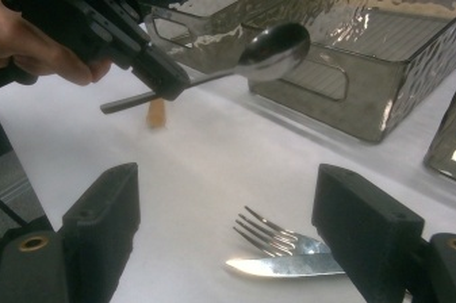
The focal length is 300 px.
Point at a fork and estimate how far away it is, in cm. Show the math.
Position in the image: (279, 241)
Edge pixels: (273, 256), (286, 229)
Size in pixels = sqrt((286 - 273)^2 + (256 - 229)^2) = 30 px
Physical size ≈ 2.2 cm
Distance = focal length * physical size / size in pixels = 300 * 2.2 / 30 = 22.0 cm
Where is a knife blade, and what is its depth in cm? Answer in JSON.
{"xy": [294, 267], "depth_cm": 18.7}
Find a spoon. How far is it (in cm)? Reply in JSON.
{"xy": [275, 52], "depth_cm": 20.2}
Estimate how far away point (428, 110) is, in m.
0.27
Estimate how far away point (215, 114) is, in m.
0.32
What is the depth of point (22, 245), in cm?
6.3
